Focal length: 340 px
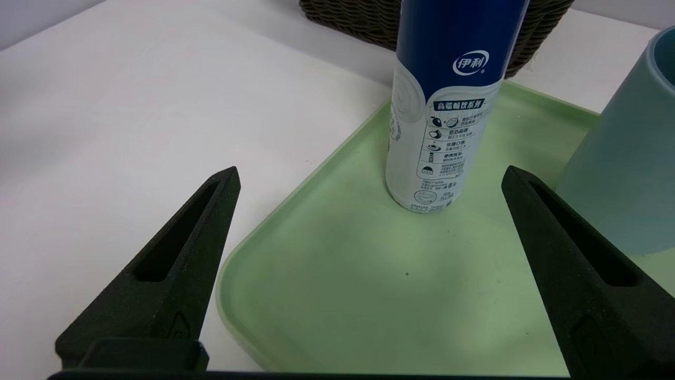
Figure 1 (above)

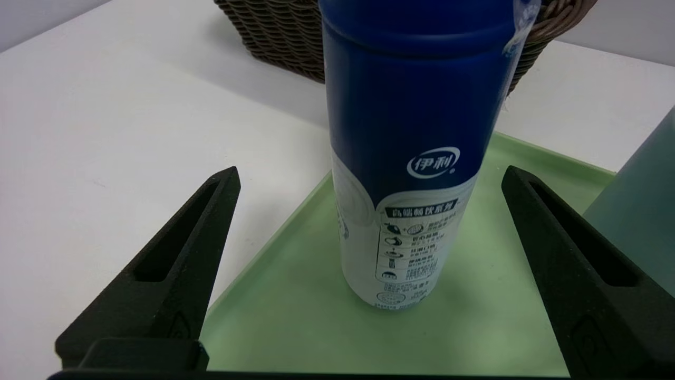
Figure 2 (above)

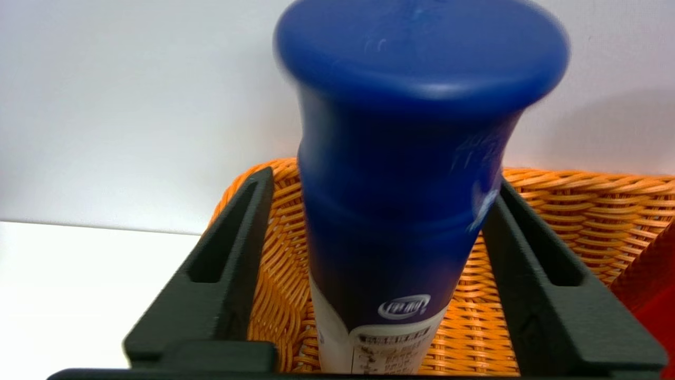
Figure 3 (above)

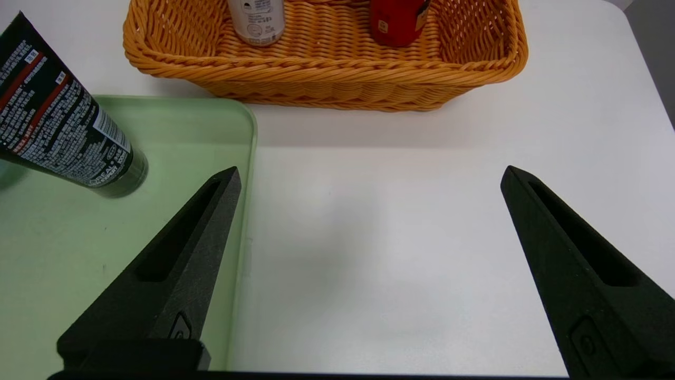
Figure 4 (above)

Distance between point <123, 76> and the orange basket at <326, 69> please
22.8 cm.
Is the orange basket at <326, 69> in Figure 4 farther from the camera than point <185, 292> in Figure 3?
Yes.
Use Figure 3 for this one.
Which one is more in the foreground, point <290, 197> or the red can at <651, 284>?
The red can at <651, 284>.
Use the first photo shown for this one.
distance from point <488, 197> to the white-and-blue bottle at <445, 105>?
10.7 cm.
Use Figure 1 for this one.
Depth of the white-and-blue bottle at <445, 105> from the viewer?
14.5 cm.
